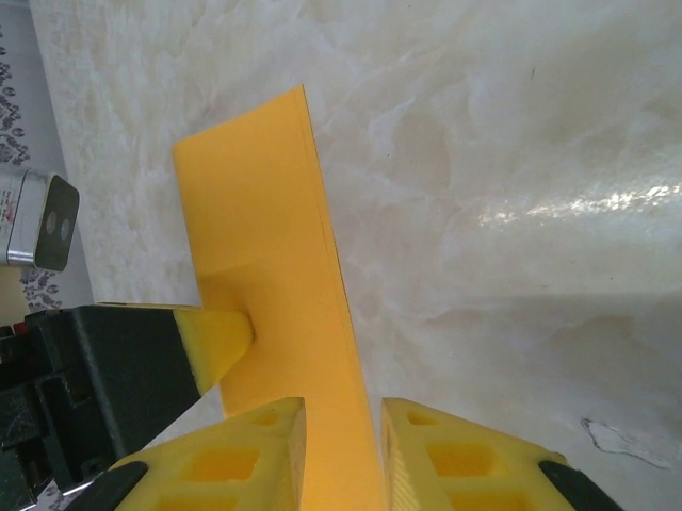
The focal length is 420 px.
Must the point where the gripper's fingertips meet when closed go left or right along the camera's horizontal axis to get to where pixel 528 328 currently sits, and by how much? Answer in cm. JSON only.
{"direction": "right", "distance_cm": 4.8}

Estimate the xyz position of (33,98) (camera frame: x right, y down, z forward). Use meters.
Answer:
(-0.461, -0.242, 0.621)

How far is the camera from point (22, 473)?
14.2 cm

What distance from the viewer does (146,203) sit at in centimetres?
33.3

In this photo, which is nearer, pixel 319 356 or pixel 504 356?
pixel 504 356

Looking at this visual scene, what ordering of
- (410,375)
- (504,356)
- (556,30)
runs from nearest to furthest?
(556,30) → (504,356) → (410,375)

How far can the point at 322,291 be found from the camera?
0.553ft

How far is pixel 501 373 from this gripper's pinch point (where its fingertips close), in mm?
50

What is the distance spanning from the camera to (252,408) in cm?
21.9

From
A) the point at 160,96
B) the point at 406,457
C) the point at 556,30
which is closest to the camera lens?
the point at 406,457

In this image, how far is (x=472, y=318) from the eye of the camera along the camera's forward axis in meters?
0.121

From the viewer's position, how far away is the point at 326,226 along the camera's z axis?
0.533ft

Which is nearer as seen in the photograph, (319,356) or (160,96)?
(319,356)

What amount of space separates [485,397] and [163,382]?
0.372 feet

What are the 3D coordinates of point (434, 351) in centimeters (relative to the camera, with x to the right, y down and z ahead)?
(3.0, 2.9, 13.4)

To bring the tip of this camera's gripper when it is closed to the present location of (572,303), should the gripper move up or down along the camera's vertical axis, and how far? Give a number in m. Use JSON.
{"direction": "up", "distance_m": 0.025}

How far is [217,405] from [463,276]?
0.227 m

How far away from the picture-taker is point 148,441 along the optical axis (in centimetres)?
15.1

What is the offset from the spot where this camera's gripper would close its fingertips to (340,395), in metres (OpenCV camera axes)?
(-0.001, 0.020, 0.078)

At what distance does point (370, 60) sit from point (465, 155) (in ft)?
0.153

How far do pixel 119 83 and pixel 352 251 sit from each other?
0.943ft

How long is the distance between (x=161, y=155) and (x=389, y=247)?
21.5 cm

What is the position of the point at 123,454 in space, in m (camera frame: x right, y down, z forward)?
(-0.077, 0.069, 0.146)

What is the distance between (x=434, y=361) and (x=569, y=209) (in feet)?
0.208

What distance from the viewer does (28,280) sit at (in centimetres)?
60.5

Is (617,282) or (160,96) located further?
(160,96)

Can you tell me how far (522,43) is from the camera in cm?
9.7
